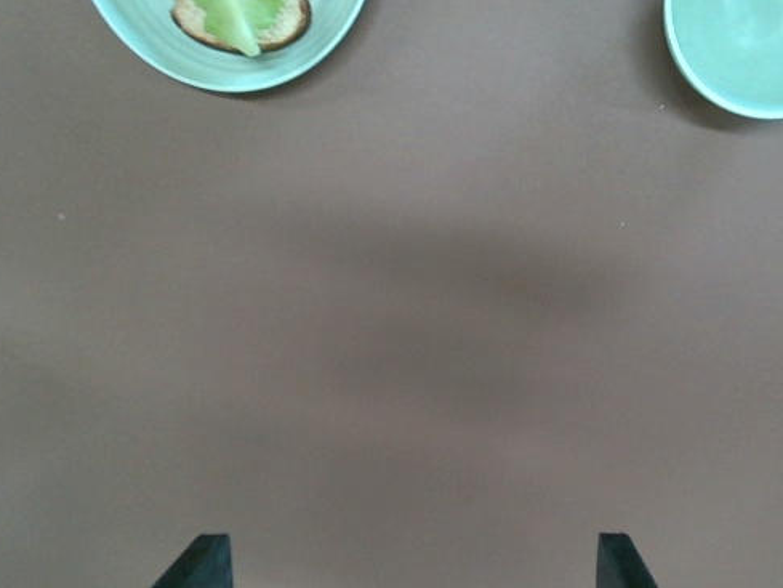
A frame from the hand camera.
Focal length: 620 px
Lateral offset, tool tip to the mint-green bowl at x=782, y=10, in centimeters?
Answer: right 21.5 cm
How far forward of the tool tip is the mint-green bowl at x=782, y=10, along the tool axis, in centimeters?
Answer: 24.2 cm
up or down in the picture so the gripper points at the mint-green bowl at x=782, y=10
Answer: up
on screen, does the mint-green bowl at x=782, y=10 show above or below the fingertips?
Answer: above
